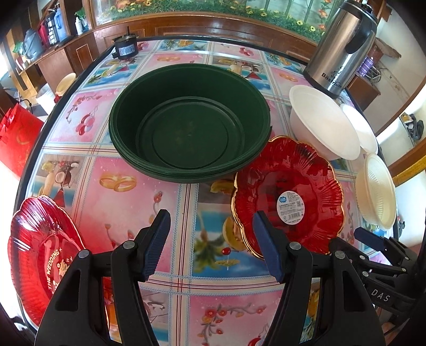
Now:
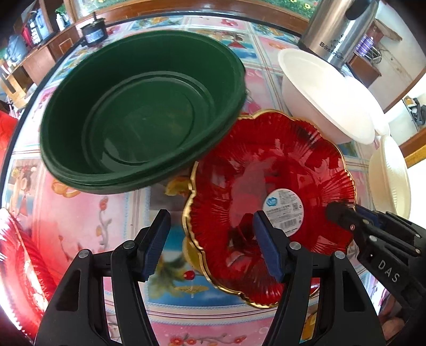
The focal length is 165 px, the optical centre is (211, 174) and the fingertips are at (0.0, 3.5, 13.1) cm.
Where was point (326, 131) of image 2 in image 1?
[321, 151]
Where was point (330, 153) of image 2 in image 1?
[323, 167]
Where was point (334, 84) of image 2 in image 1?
[330, 113]
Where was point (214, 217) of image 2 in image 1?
[248, 208]
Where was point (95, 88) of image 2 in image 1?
[146, 102]
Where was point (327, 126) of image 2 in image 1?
[322, 148]
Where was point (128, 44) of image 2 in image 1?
[176, 71]
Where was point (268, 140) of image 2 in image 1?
[281, 157]
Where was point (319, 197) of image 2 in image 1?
[315, 198]
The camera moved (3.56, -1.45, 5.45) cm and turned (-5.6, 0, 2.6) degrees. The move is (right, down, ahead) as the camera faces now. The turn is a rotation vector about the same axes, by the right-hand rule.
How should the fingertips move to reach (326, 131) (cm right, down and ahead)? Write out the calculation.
Match in image 1: (321, 151)
Lens distortion: too large to triangulate
Depth: about 12.4 cm
Right of the camera: about 10.9 cm
Down from the camera: about -4.1 cm
Offset = (right, down, depth) - fingertips = (10.9, -4.1, 12.4) - (0.0, 3.5, 13.1) = (10.9, -7.6, -0.7) cm
Would the fingertips close on that exact spot? no
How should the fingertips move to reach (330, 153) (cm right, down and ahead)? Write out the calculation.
Match in image 1: (323, 167)
Lens distortion: too large to triangulate
Depth: about 12.6 cm
Right of the camera: about 11.4 cm
Down from the camera: about -1.9 cm
Offset = (right, down, depth) - fingertips = (11.4, -1.9, 12.6) - (0.0, 3.5, 13.1) = (11.4, -5.4, -0.5) cm
Would the fingertips close on that exact spot? no
